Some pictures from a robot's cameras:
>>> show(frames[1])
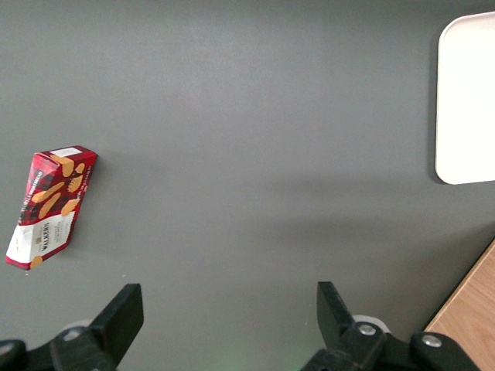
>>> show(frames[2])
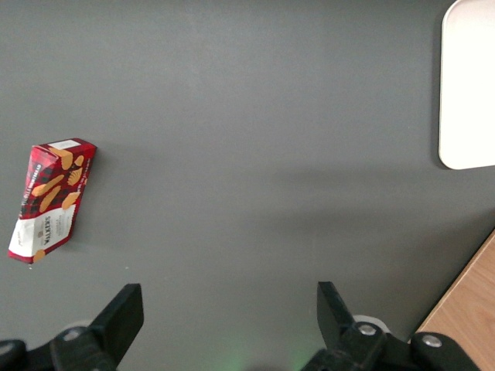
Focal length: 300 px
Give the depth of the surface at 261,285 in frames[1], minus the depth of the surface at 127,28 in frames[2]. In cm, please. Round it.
12 centimetres
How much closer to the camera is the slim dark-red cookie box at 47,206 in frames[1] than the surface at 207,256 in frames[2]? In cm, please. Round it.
10 centimetres
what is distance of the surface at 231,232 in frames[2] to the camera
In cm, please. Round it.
58 centimetres
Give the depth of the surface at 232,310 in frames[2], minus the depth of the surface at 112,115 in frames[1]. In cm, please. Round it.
10 centimetres
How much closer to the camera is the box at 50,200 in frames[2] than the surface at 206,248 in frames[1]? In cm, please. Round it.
9 centimetres
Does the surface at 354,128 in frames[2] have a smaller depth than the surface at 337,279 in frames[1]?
yes
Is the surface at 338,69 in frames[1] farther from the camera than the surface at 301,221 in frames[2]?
no
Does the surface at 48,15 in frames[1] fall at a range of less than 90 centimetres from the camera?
yes
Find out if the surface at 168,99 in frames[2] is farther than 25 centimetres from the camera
yes
